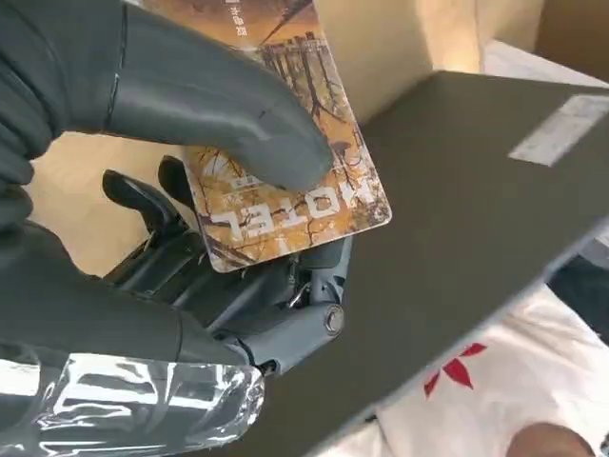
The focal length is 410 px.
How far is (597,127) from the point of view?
23.2cm

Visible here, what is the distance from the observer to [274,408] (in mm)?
207

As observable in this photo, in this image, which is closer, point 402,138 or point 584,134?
point 584,134

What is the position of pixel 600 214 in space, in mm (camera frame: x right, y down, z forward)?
(140, -7, 190)

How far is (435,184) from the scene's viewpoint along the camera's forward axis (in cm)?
27.2

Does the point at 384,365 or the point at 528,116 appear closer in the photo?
the point at 384,365

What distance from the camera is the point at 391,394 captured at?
0.182m

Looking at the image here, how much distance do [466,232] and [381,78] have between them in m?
0.196

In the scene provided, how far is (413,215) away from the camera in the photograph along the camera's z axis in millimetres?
260

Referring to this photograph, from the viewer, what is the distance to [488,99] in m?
0.312

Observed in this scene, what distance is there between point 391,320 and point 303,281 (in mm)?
95

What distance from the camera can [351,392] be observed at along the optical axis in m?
0.193

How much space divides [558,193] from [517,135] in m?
0.066

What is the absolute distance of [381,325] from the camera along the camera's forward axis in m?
0.212

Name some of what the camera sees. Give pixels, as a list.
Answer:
- orange-brown hotel card [274,226]

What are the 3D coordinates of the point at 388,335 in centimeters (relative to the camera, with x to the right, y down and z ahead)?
(4.2, 5.4, 20.5)

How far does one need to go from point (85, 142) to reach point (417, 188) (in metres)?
0.219
